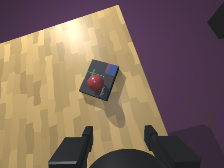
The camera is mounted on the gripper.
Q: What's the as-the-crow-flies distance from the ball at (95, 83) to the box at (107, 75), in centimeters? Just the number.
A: 7.6
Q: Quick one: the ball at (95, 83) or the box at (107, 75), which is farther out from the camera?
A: box
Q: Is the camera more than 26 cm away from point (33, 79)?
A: yes
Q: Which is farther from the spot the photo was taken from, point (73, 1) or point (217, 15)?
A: point (73, 1)
